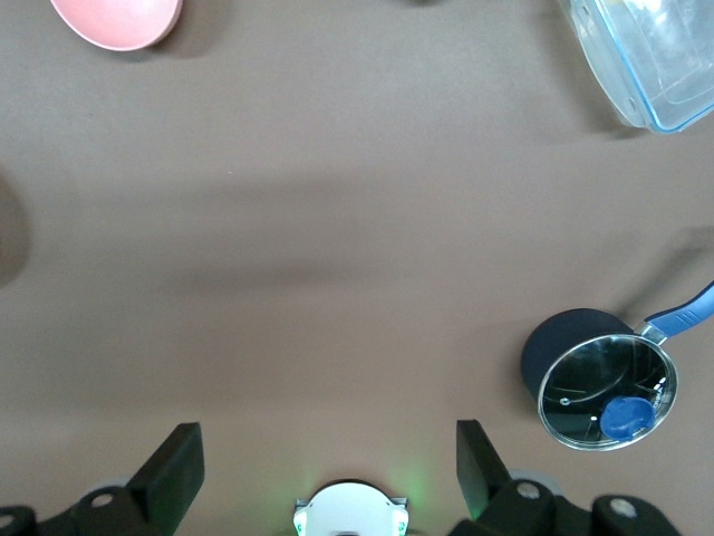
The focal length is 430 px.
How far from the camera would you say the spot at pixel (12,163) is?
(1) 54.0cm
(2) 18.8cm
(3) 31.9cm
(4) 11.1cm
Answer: (1) 54.0cm
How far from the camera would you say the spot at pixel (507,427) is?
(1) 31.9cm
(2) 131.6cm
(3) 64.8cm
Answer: (3) 64.8cm
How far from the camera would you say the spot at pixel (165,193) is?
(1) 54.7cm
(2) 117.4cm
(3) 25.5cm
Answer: (1) 54.7cm
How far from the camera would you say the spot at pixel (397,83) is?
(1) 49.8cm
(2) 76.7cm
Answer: (1) 49.8cm
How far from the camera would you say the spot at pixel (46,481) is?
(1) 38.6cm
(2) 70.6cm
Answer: (2) 70.6cm
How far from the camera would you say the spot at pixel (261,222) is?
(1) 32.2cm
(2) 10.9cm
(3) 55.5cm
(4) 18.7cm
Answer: (3) 55.5cm
